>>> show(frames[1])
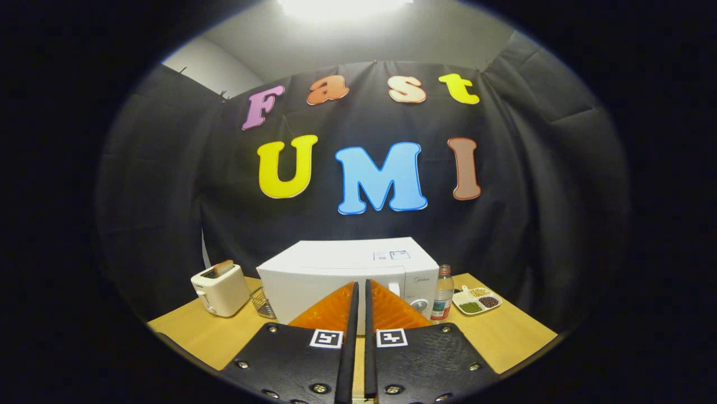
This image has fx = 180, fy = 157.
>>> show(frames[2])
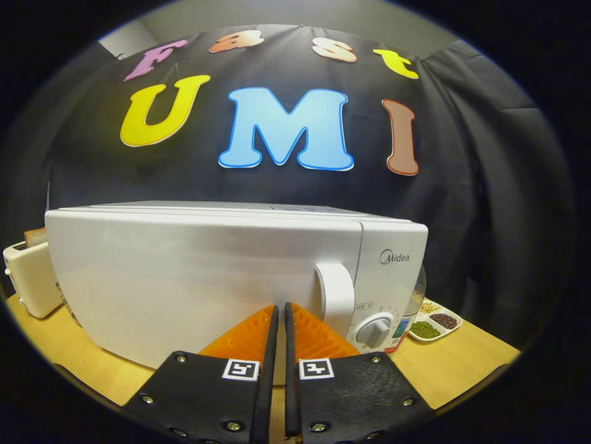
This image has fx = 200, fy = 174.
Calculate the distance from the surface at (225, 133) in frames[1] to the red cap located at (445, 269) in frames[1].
About 1.255 metres

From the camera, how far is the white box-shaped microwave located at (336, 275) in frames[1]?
About 0.336 metres

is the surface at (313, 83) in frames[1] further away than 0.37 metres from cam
Yes

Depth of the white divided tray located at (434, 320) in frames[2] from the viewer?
About 0.288 metres

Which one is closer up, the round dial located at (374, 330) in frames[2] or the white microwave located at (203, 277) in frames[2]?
The white microwave

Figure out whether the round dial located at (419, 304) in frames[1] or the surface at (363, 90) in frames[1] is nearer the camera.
The round dial located at (419, 304) in frames[1]

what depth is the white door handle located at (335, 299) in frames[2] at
About 0.116 metres

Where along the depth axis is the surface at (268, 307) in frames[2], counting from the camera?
About 0.131 metres

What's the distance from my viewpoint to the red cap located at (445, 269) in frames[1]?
About 0.373 metres

